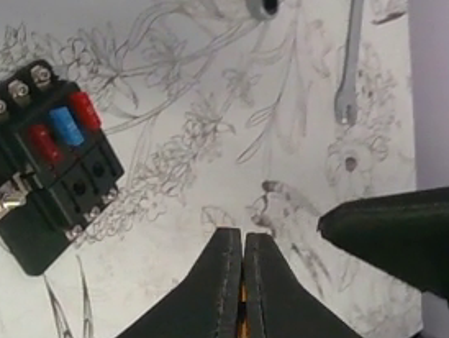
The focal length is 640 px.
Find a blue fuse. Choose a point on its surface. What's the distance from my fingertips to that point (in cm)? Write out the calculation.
Where the fingertips would meet: pixel (224, 243), depth ≈ 15.0 cm
Blue fuse: pixel (66, 130), depth ≈ 29.8 cm
Ahead = object depth - fingertip depth = 29.8 - 15.0 = 14.8 cm
Right of the fingertips ≈ -8.0 cm
Down from the fingertips ≈ -3.5 cm
Distance = √(ahead² + right² + down²) = √(14.8² + (-8.0)² + (-3.5)²) = 17.2 cm
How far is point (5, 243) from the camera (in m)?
0.299
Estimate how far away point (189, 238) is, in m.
0.411
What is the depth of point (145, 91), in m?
0.382
